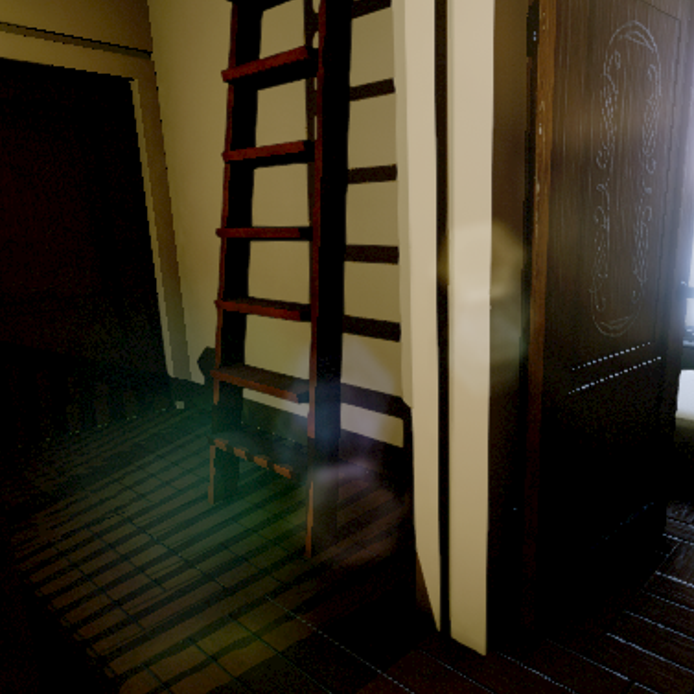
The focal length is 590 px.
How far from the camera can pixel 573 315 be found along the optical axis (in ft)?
5.37

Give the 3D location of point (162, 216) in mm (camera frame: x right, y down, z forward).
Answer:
(-1165, -840, 4052)

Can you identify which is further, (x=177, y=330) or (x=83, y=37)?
(x=177, y=330)

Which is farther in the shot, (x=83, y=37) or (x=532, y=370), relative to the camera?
(x=83, y=37)

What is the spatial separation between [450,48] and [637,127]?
675 millimetres

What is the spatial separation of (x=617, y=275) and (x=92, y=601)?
2.08 m

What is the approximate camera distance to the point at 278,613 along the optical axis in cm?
197

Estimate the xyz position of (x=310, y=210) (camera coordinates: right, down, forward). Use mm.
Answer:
(-169, -685, 3062)

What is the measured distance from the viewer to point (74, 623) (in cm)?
203

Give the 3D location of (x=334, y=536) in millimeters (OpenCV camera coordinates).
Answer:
(-42, 762, 2358)

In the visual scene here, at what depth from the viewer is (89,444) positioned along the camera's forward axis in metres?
3.69

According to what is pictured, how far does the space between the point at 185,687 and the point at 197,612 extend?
340mm

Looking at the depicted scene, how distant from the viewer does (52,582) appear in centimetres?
228

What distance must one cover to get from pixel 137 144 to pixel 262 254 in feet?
4.12

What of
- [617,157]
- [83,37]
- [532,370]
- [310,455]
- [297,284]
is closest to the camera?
[532,370]

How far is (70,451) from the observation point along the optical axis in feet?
11.8

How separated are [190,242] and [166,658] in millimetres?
2733

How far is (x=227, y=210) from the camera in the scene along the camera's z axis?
2.62m

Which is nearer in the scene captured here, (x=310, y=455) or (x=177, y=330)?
(x=310, y=455)

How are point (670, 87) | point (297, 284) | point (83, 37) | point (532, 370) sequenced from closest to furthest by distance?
point (532, 370), point (670, 87), point (297, 284), point (83, 37)

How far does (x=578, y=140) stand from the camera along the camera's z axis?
4.88 feet

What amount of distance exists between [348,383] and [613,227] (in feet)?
5.47

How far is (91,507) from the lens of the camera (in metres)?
2.87
